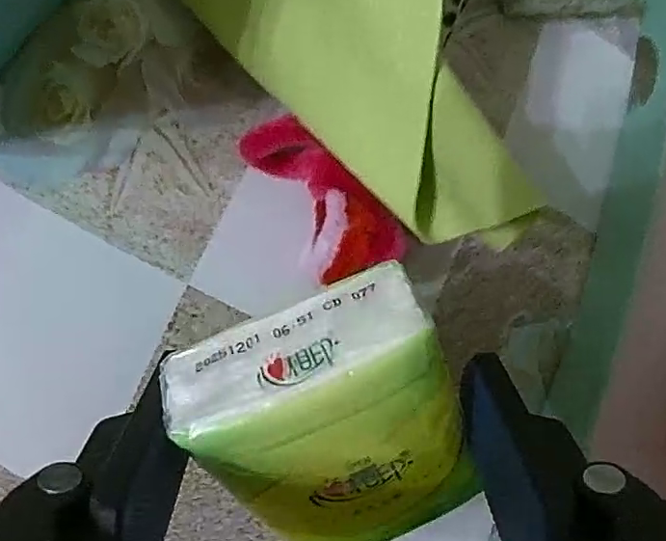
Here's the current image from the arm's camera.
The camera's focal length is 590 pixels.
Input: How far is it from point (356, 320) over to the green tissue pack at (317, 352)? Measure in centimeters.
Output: About 0.8 centimeters.
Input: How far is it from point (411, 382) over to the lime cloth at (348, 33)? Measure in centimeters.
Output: About 6.8 centimeters.
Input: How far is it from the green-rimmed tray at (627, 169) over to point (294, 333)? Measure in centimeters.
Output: About 12.9 centimeters.
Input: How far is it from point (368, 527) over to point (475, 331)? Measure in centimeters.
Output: About 7.1 centimeters.
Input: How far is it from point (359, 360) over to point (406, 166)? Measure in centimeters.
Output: About 4.0 centimeters.
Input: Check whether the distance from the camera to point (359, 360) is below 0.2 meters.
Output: Yes.
